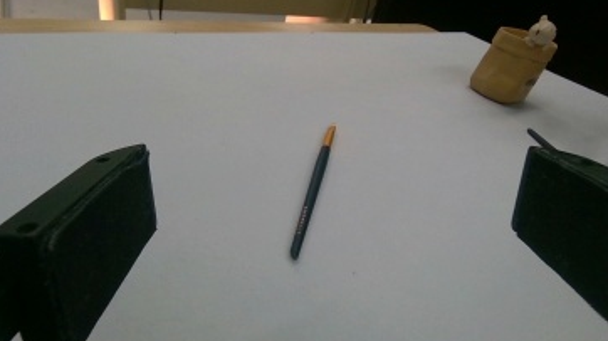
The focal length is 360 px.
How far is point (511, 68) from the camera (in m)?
0.429
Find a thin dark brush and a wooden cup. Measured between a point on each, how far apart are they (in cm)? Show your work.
Thin dark brush: pixel (313, 194), depth ≈ 22.7 cm
Wooden cup: pixel (514, 64), depth ≈ 42.6 cm
Gap across the image ≈ 28.0 cm
Depth gap = 42.6 − 22.7 = 19.9 cm
Total distance = √(gap across the image² + depth gap²) = √(28.0² + 19.9²) = 34.4 cm
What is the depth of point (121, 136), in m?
0.240
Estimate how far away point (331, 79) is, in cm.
39.6
